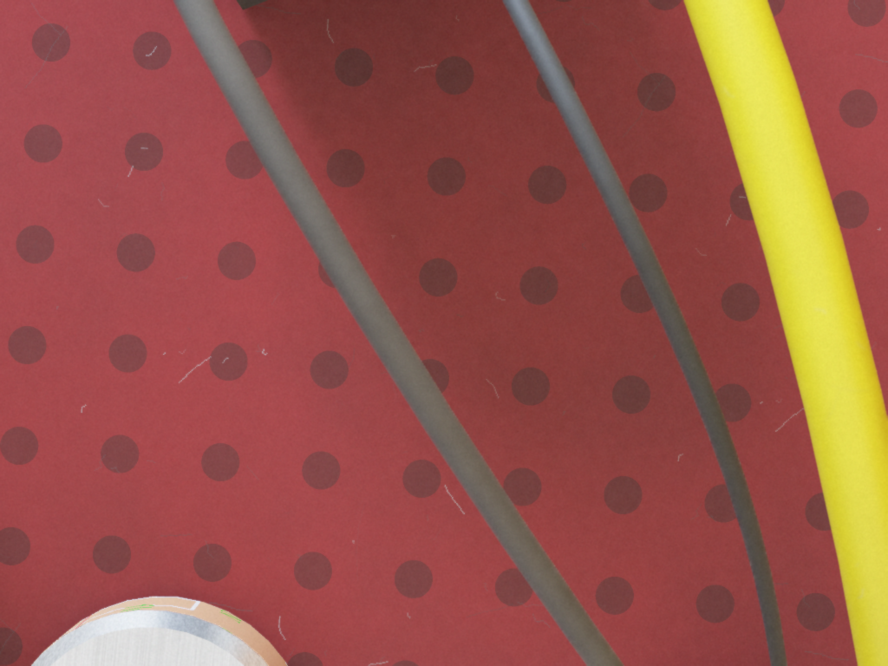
1. Can you tell me which is farther away, pixel <172, 621> or pixel <834, 482>? Tell me briefly.
Between pixel <834, 482> and pixel <172, 621>, the one that lies farther from the camera is pixel <172, 621>.
2. If I'm looking through this camera, how far away is pixel <162, 611>, in centimetres? A rough figure will do. Tell me briefly.
Pixel <162, 611> lies at roughly 57 centimeters from the camera.
3. Which is farther out, pixel <587, 245> or pixel <843, 491>? Tell me briefly.
Comparing how far pixel <587, 245> and pixel <843, 491> are from the camera, the farther is pixel <587, 245>.
